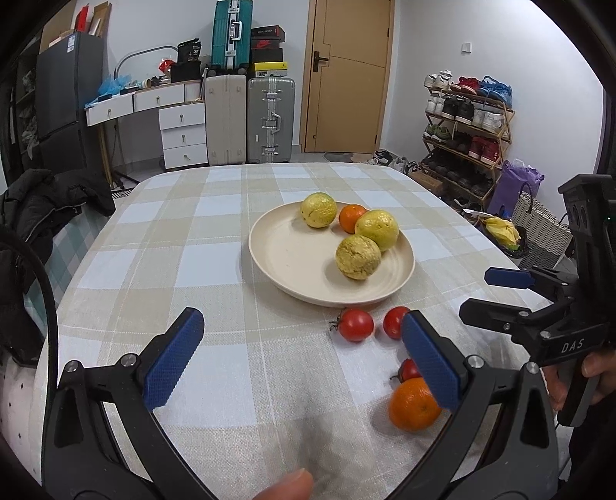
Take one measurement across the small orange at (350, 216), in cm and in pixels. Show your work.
Actual size ≈ 4.6 cm
Opposite edges: (342, 229), (358, 204)
Size in the image = √((358 − 342)² + (229 − 204)²) = 30 px
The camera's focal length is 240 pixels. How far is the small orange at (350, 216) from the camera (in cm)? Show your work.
Depth = focal length × actual size ÷ size in the image = 240 × 4.6 ÷ 30 = 36.8 cm
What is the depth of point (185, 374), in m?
0.163
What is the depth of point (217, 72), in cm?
162.0
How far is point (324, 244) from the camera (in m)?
0.341
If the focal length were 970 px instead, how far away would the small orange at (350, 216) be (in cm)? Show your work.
Depth = focal length × actual size ÷ size in the image = 970 × 4.6 ÷ 30 = 148.7 cm
